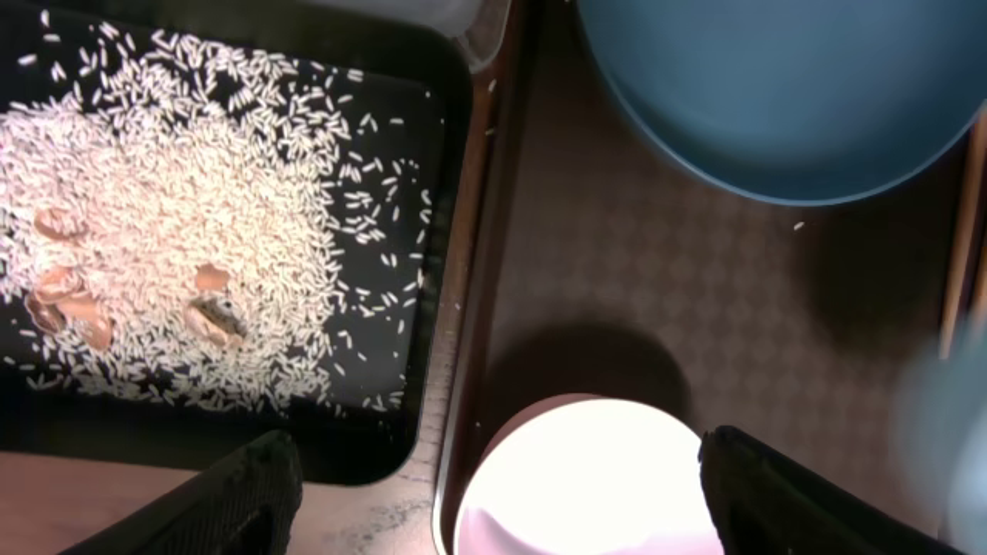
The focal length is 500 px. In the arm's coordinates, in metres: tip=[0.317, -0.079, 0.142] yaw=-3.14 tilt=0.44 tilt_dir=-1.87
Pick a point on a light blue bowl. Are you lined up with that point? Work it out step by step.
Light blue bowl: at (807, 97)
Where the gripper would land: (453, 335)
Offset right in the image: about 0.177 m
Offset up in the image: about 0.122 m
Image right, in the arm's axes = (cos(yaw), sin(yaw)) = (cos(-3.14), sin(-3.14)) = (-1.000, -0.002)
Image up, in the arm's axes = (-sin(yaw), cos(yaw)) = (0.002, -1.000)
Move = offset right * image right + offset up * image up = 0.177 * (-1.000, -0.002) + 0.122 * (0.002, -1.000) = (-0.177, -0.122) m
Goal = tip + move = (0.317, -0.079) + (-0.177, -0.122) = (0.140, -0.201) m
Length of the move = sqrt((-0.177)^2 + (-0.122)^2) = 0.215 m
Lined up (within 0.02 m)? 0.215 >= 0.02, so no
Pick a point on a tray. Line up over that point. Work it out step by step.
Tray: at (355, 440)
Where the gripper would land: (453, 335)
Offset right in the image: about -0.046 m
Offset up in the image: about -0.049 m
Image right, in the arm's axes = (cos(yaw), sin(yaw)) = (cos(-3.14), sin(-3.14)) = (-1.000, -0.002)
Image up, in the arm's axes = (-sin(yaw), cos(yaw)) = (0.002, -1.000)
Move = offset right * image right + offset up * image up = -0.046 * (-1.000, -0.002) + (-0.049) * (0.002, -1.000) = (0.046, 0.049) m
Goal = tip + move = (0.317, -0.079) + (0.046, 0.049) = (0.363, -0.030) m
Length of the move = sqrt(0.046^2 + 0.049^2) = 0.067 m
Lined up to begin with (within 0.02 m)? 0.067 >= 0.02, so no
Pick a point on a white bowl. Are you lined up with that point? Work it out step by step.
White bowl: at (583, 484)
Where the gripper would land: (453, 335)
Offset right in the image: about 0.067 m
Offset up in the image: about -0.077 m
Image right, in the arm's axes = (cos(yaw), sin(yaw)) = (cos(-3.14), sin(-3.14)) = (-1.000, -0.002)
Image up, in the arm's axes = (-sin(yaw), cos(yaw)) = (0.002, -1.000)
Move = offset right * image right + offset up * image up = 0.067 * (-1.000, -0.002) + (-0.077) * (0.002, -1.000) = (-0.067, 0.077) m
Goal = tip + move = (0.317, -0.079) + (-0.067, 0.077) = (0.250, -0.002) m
Length of the move = sqrt((-0.067)^2 + 0.077^2) = 0.102 m
Lined up (within 0.02 m)? 0.102 >= 0.02, so no
